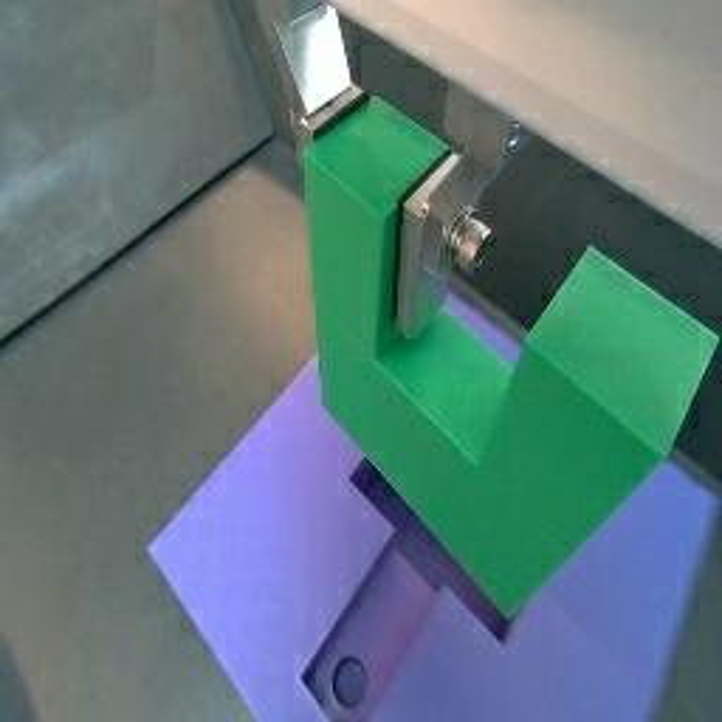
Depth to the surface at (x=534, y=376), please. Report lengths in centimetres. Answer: The camera is 10.2 cm from the surface at (x=534, y=376).
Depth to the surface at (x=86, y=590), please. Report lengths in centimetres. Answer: The camera is 28.3 cm from the surface at (x=86, y=590).
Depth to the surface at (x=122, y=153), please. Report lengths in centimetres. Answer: The camera is 42.1 cm from the surface at (x=122, y=153).
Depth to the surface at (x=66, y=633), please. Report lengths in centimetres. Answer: The camera is 27.2 cm from the surface at (x=66, y=633).
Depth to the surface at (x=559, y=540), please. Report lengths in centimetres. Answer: The camera is 12.5 cm from the surface at (x=559, y=540).
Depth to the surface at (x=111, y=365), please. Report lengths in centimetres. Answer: The camera is 36.3 cm from the surface at (x=111, y=365).
